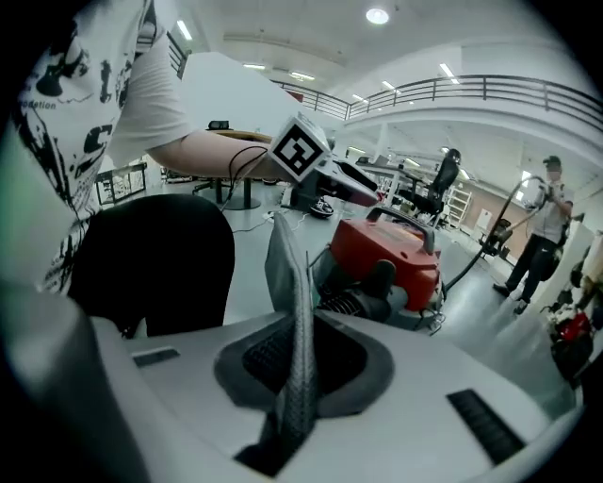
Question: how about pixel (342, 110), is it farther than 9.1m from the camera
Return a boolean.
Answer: false

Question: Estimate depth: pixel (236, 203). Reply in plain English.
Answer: From the look of it, pixel (236, 203) is 1.60m from the camera.

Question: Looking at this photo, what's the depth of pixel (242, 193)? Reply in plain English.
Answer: From the viewpoint of this photo, pixel (242, 193) is 2.03m away.

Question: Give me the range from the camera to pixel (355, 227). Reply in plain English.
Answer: Seen from the camera, pixel (355, 227) lies at a depth of 0.22m.

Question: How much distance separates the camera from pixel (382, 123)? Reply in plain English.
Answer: Measured from the camera, pixel (382, 123) is 3.31m away.

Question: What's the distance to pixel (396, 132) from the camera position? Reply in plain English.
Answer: Pixel (396, 132) lies at roughly 3.56m from the camera.

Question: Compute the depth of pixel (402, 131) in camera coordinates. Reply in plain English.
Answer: In this image, the depth of pixel (402, 131) is roughly 3.31m.

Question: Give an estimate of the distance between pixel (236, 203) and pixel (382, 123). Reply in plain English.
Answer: The 3D distance between pixel (236, 203) and pixel (382, 123) comes to 4.81m.

